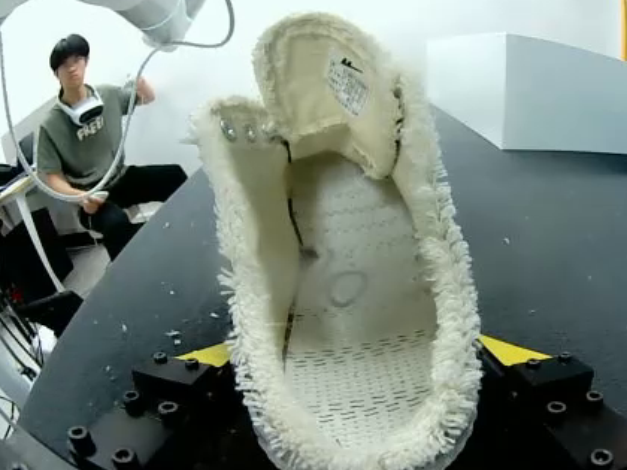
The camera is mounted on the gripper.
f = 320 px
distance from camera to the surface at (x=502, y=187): 0.234 m.
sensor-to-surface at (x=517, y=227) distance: 0.182 m.
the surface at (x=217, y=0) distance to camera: 1.169 m.
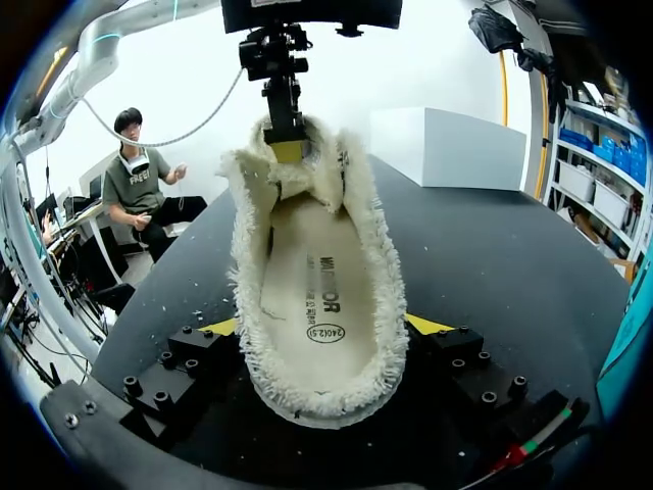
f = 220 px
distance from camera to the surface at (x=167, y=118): 1.127 m.
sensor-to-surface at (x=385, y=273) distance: 0.087 m.
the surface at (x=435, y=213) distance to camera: 0.252 m.
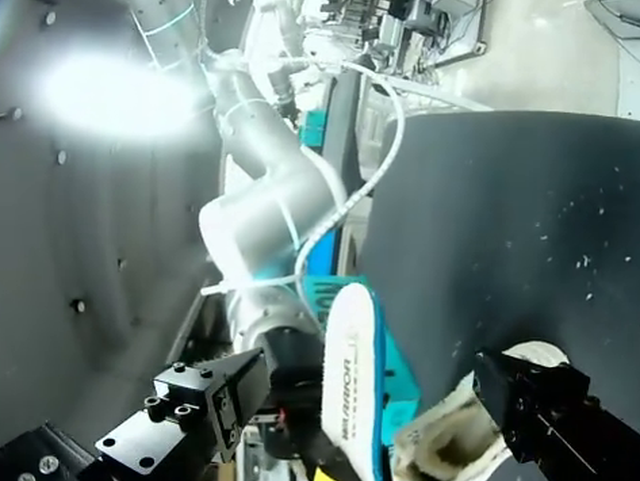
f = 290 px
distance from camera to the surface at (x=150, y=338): 3.088 m.
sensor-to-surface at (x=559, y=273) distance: 0.154 m.
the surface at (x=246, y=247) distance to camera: 0.309 m.
